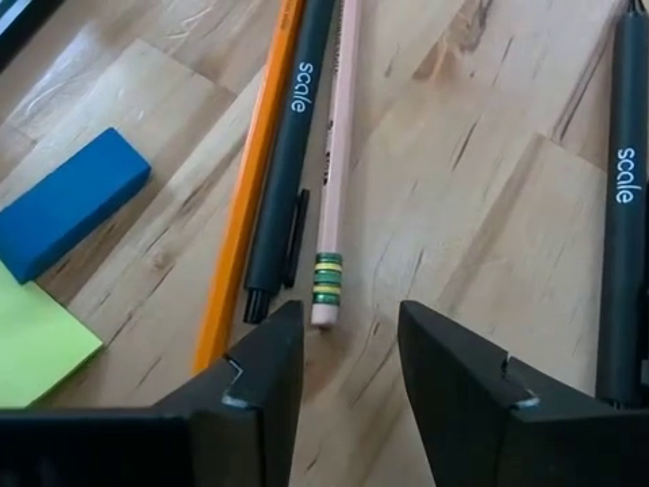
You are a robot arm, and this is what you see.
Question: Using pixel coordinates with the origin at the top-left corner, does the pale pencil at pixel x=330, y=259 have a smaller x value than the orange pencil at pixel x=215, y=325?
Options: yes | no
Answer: no

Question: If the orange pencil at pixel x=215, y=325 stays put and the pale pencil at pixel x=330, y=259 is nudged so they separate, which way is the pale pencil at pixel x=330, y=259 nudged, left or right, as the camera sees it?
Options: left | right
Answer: right

